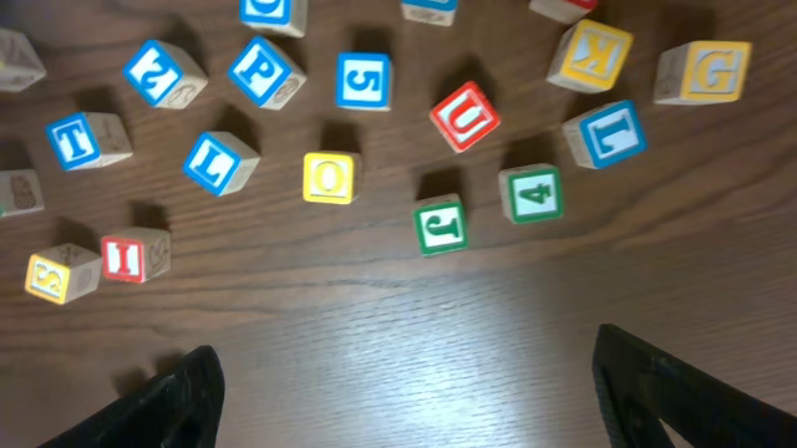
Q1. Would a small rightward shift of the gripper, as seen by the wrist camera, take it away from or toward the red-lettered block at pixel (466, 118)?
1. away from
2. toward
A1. 2.

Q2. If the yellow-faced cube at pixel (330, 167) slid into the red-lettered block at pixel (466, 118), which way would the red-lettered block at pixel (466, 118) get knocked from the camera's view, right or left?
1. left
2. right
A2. 2.

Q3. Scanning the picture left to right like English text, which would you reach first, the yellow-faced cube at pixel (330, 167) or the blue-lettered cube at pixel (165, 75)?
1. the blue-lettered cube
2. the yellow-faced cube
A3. 1.

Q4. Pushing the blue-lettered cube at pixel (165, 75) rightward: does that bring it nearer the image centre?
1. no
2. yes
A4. 2.

